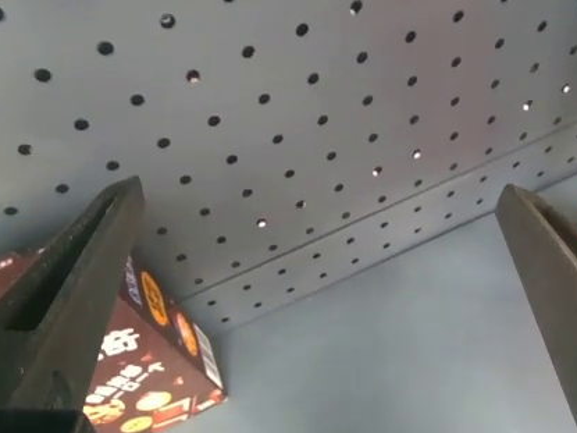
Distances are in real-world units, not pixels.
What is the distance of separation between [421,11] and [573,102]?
5.67 inches

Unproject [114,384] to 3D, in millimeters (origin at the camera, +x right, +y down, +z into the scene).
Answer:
(-88, 86, 228)

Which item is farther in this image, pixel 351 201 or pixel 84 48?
pixel 351 201

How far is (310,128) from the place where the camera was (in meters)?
0.228

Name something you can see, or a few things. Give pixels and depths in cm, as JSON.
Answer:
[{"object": "small brown box", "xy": [139, 371], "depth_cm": 22.9}]

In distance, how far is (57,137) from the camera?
0.183m

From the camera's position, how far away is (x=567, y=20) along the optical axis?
0.234 m

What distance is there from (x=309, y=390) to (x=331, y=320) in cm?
4.9

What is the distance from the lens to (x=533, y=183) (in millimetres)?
333

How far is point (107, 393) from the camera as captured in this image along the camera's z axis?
23.1cm

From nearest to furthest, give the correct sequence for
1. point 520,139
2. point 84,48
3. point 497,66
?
point 84,48 → point 497,66 → point 520,139

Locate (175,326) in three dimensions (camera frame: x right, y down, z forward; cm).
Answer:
(-6.2, 6.0, 24.8)

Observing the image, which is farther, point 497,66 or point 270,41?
point 497,66

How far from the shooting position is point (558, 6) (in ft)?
0.739

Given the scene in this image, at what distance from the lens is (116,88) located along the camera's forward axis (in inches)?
6.98

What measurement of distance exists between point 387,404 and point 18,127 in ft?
0.788

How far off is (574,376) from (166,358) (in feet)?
0.618

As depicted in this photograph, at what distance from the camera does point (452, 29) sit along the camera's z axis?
213 mm
